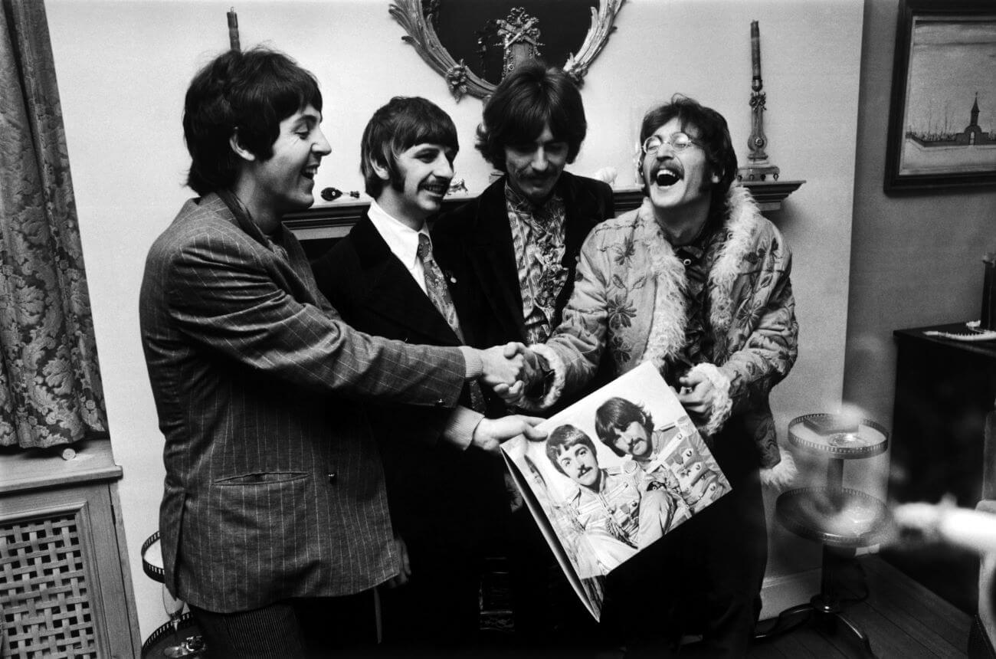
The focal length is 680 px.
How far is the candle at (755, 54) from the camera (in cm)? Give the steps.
Endpoints: (754, 20), (757, 80)
Real size: about 16.7 cm
Apparent size = sqrt((757 - 754)^2 + (80 - 20)^2) = 60 px
Depth = focal length * real size / apparent size = 680 * 16.7 / 60 = 189.3 cm
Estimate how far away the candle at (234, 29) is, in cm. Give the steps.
Endpoints: (231, 7), (236, 51)
Real size: about 9.7 cm
Apparent size = sqrt((236 - 231)^2 + (51 - 7)^2) = 44 px
Depth = focal length * real size / apparent size = 680 * 9.7 / 44 = 149.9 cm
